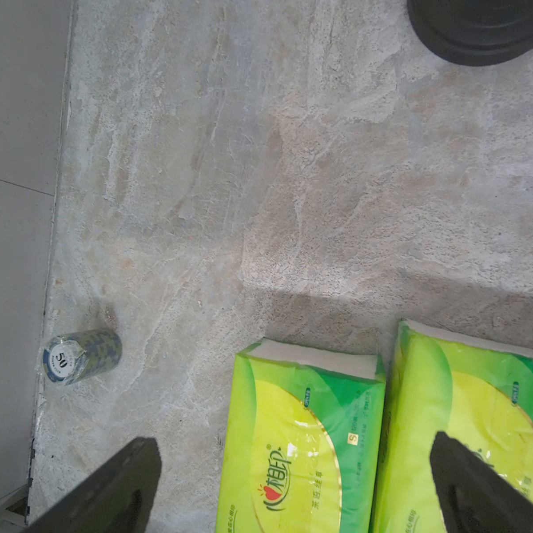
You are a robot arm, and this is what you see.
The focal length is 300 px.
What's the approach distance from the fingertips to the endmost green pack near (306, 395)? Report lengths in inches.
Looks like 2.6 in.
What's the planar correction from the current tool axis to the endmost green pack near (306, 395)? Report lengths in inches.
You'd move 0.2 in to the right and 1.8 in down.
